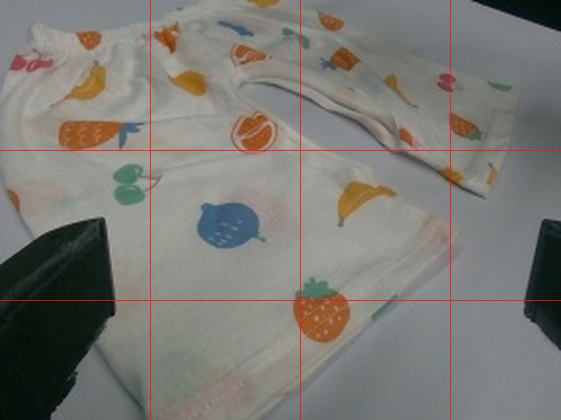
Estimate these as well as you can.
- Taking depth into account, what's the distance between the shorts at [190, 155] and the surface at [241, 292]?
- 89 millimetres
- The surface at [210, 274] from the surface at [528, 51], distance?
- 412 millimetres
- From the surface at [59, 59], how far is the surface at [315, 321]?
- 230 millimetres
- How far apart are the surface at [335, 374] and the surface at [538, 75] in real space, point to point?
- 359 millimetres
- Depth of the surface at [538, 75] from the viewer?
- 380 millimetres
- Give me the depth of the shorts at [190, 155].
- 228 millimetres
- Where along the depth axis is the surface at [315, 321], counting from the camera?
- 168 millimetres
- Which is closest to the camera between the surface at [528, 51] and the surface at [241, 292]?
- The surface at [241, 292]
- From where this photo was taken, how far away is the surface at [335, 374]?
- 157 millimetres
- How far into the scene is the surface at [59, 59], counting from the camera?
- 267 millimetres
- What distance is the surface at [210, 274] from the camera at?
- 178 millimetres
